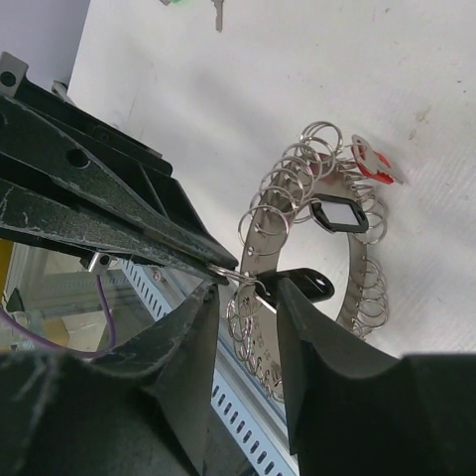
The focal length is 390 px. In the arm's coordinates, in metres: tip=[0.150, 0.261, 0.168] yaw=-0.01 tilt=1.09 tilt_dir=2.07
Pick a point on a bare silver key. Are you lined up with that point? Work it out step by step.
Bare silver key: at (217, 24)
Spot straight below the gripper: (403, 267)
Offset right in the picture ≈ -0.185 m
Offset up in the picture ≈ 0.236 m
Picture right, in the arm's axes = (cos(yaw), sin(yaw)) = (cos(-0.01), sin(-0.01)) = (1.000, -0.010)
Picture up, in the arm's axes = (-sin(yaw), cos(yaw)) = (0.010, 1.000)
Move = offset right × picture right + offset up × picture up = -0.185 × (1.000, -0.010) + 0.236 × (0.010, 1.000) = (-0.183, 0.238) m
New position = tip + move = (0.150, 0.261) + (-0.183, 0.238) = (-0.033, 0.499) m
Distance to move = √((-0.183)² + 0.238²) = 0.300 m
Lined up (within 0.02 m)? 0.300 ≥ 0.02, so no
